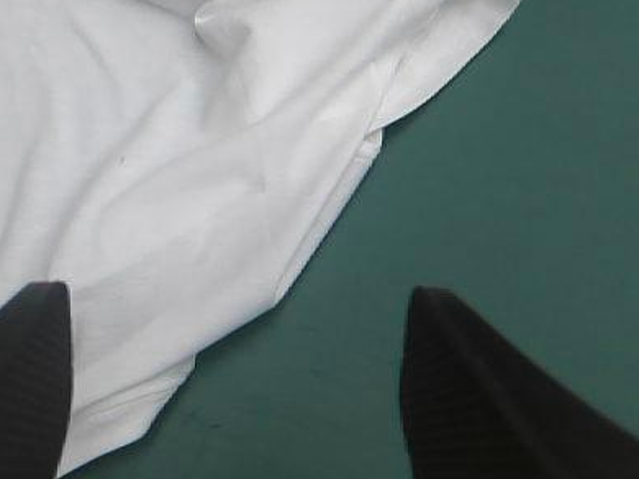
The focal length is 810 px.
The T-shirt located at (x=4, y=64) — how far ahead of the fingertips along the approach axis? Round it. 15 in.
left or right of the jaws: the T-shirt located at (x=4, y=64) Left, judging by the image.
